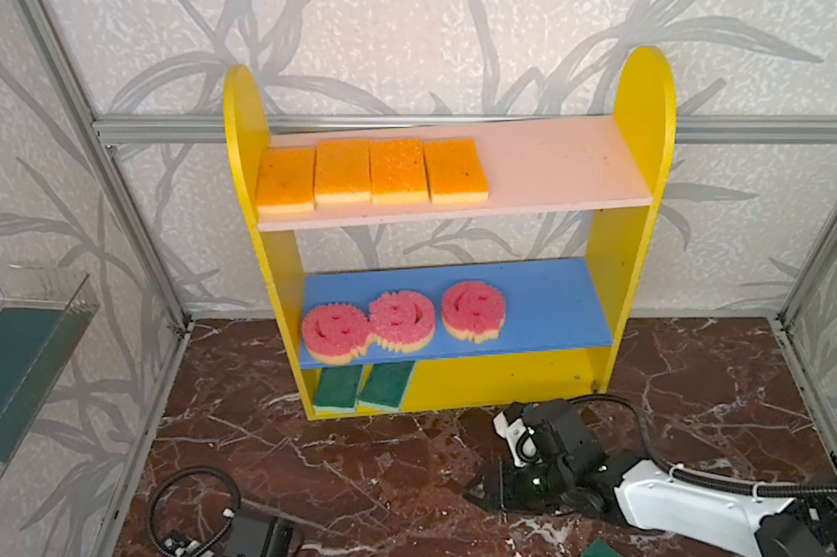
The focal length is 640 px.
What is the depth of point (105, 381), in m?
1.039
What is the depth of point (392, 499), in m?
0.988
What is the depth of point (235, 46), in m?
0.892
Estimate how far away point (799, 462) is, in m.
1.035
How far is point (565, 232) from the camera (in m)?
1.153
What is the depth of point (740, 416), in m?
1.092
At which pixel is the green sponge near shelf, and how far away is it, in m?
(336, 389), 1.092 m
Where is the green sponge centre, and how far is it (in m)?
(382, 385), 1.097 m
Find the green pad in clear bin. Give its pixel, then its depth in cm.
(26, 352), 68.3 cm
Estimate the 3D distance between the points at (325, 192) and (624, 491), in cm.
49.2
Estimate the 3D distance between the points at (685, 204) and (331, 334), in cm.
63.9
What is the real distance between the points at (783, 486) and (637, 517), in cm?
15.8
